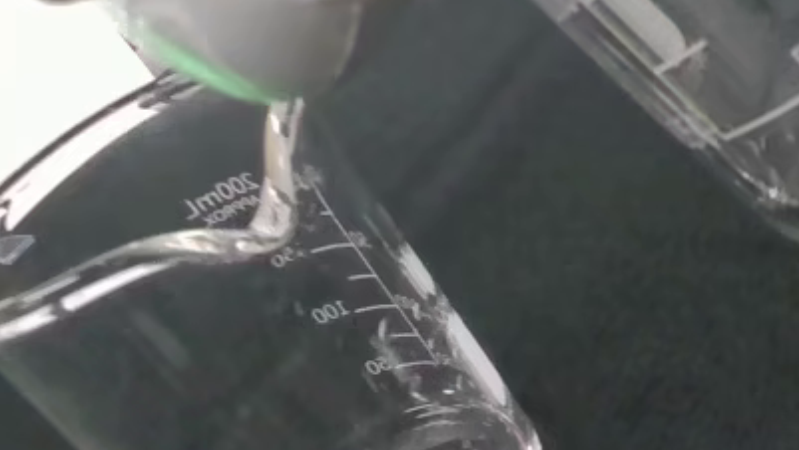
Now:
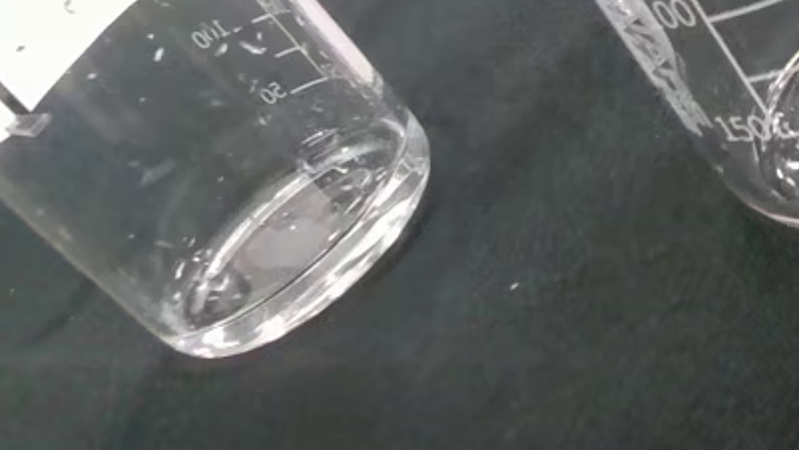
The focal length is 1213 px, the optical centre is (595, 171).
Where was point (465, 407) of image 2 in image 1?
out of view
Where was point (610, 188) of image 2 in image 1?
out of view
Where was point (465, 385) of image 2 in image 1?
out of view
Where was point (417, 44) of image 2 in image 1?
[497, 291]
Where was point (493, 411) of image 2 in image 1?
out of view
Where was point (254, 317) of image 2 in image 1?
out of view
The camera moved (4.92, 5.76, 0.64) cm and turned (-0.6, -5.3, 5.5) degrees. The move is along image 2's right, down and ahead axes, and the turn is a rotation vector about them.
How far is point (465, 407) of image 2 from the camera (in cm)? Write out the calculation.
Match in image 1: out of view, so can't triangulate
Estimated depth ≈ 16.7 cm
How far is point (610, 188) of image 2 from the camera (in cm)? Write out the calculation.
Match in image 1: out of view, so can't triangulate
Estimated depth ≈ 19.0 cm
